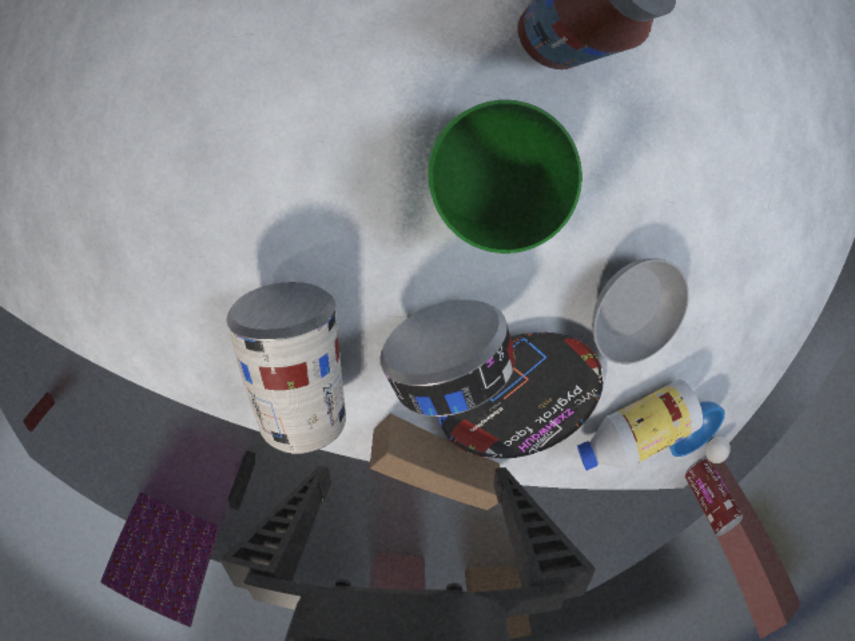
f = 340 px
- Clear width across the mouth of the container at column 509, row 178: 7.6 cm
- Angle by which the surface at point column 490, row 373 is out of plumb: 56°
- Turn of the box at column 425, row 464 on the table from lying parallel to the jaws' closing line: 38°
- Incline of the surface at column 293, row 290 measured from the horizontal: 90°
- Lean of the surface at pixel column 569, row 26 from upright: 1°
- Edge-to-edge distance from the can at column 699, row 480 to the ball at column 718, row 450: 2.4 cm
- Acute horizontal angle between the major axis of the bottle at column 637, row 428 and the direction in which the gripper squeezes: 26°
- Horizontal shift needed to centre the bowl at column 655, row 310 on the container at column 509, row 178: 16.3 cm
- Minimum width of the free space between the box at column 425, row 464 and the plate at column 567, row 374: 0.6 cm
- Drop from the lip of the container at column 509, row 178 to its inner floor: 5.5 cm
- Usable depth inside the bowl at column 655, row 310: 2.1 cm
